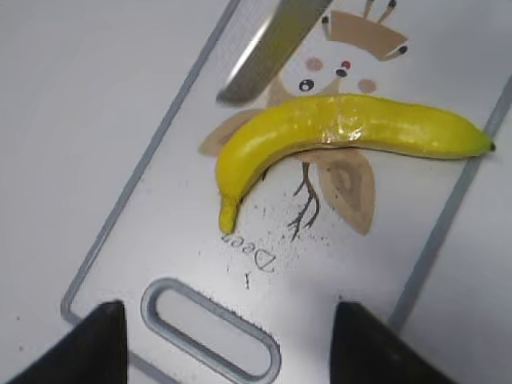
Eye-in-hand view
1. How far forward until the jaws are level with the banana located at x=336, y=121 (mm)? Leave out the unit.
239
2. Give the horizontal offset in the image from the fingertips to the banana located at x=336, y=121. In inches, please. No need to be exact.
3 right
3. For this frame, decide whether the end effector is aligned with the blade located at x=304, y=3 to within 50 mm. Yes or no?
no
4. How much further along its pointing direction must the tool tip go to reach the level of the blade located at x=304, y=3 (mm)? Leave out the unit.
325
